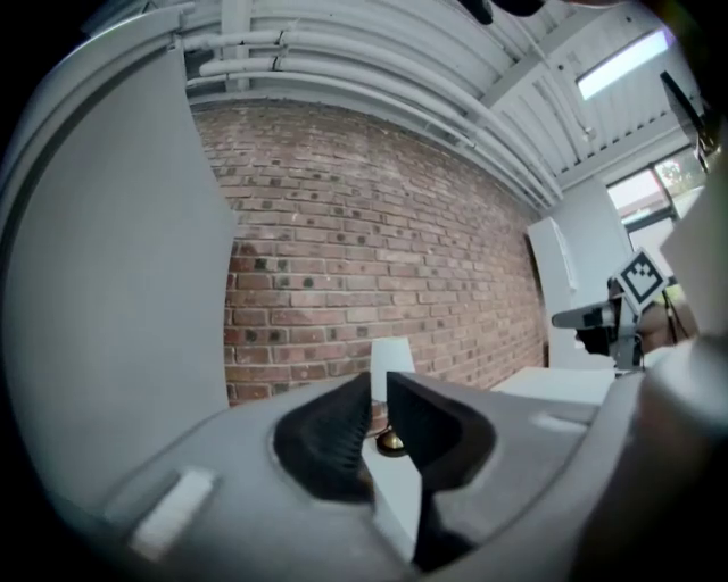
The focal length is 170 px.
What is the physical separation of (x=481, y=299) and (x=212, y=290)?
1128 mm

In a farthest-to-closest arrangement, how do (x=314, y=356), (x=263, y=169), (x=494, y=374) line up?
(x=494, y=374), (x=263, y=169), (x=314, y=356)

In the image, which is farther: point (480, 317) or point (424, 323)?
point (480, 317)

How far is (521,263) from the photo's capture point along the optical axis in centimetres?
116.9

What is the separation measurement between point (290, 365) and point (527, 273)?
5.831 feet

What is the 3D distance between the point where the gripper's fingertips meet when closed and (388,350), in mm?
393

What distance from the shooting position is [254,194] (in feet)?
1.764

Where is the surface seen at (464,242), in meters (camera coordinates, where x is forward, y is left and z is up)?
(0.897, -0.529, 0.251)

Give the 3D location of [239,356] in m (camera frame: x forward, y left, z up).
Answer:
(0.431, 0.407, -0.216)

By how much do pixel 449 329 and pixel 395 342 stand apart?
0.380 m

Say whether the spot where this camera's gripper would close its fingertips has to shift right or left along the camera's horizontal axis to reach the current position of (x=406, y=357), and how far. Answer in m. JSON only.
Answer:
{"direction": "right", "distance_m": 0.096}

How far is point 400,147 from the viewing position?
35.17 inches

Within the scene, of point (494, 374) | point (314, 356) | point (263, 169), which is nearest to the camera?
point (314, 356)

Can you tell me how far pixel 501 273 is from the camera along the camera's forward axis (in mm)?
993

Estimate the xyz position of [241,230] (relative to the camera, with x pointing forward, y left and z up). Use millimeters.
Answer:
(503, 456, 198)

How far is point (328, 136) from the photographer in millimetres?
716

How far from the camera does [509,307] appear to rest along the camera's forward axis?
96.3cm

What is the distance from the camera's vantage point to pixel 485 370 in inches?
30.53

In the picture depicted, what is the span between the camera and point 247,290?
0.480m

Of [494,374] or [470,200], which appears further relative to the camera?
[470,200]

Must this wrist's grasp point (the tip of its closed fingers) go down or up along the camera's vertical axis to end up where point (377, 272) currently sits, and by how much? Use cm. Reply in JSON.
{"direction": "up", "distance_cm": 10.9}

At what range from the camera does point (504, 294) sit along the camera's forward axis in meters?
0.964

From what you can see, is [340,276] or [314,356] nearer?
[314,356]

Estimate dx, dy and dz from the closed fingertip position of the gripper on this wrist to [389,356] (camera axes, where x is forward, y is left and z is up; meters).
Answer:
(0.362, -0.043, -0.148)

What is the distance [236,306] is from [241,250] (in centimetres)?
18.8

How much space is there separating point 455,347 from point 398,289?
393 millimetres

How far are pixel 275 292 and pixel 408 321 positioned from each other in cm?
49.5
